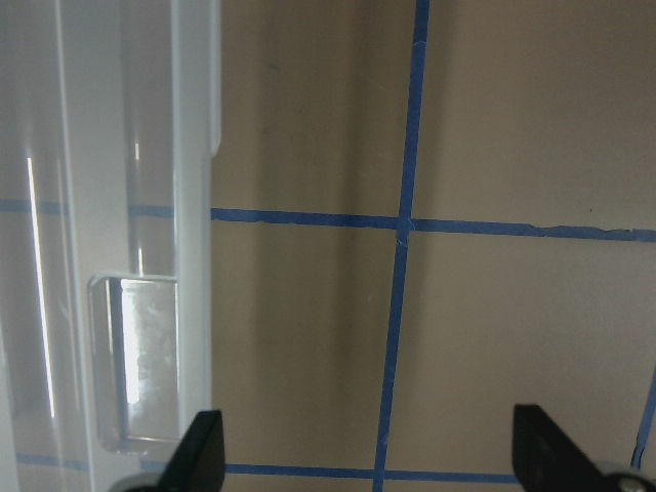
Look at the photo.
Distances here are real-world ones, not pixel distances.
direct distance point x=560, y=249–point x=630, y=356 = 12.2cm
straight-line distance point x=456, y=28 to point x=334, y=432 = 34.9cm
farther from camera (point x=456, y=28 vs point x=243, y=337) = Point x=243, y=337
camera depth of point x=334, y=432 = 43.3cm
